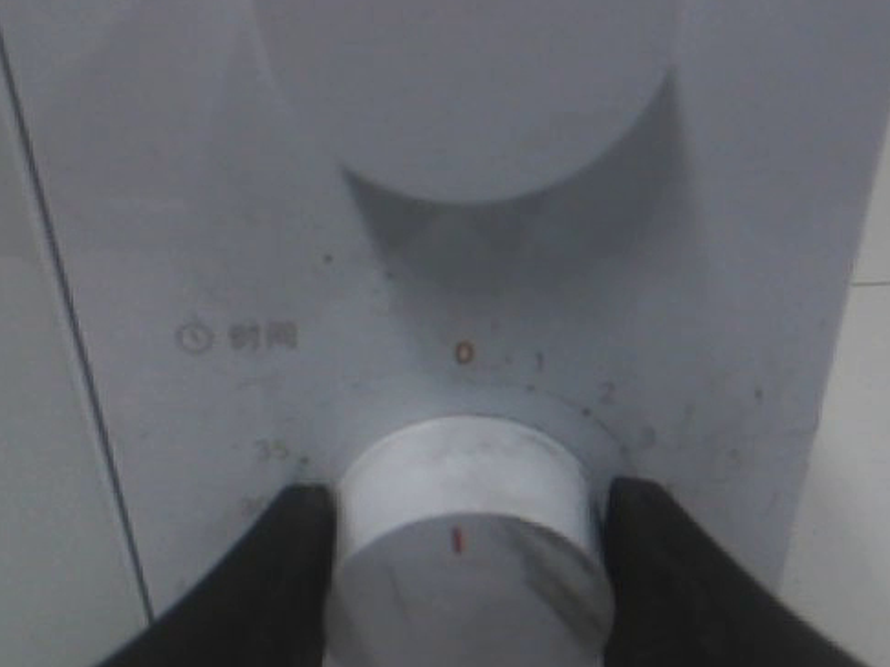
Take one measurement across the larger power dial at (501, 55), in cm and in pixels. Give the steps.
Real size ≈ 3.5 cm
Opposite edges: (270, 55), (671, 55)
Apparent size = 671 - 270 = 401 px
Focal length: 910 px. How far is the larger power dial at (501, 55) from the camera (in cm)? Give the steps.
Distance from the camera = focal length · real size / apparent size = 910 · 3.5 / 401 = 7.9 cm
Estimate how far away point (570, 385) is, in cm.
11.7
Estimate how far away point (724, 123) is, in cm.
10.1
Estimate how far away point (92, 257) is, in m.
0.11
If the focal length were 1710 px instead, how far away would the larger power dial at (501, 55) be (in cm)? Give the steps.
Distance from the camera = focal length · real size / apparent size = 1710 · 3.5 / 401 = 14.9 cm
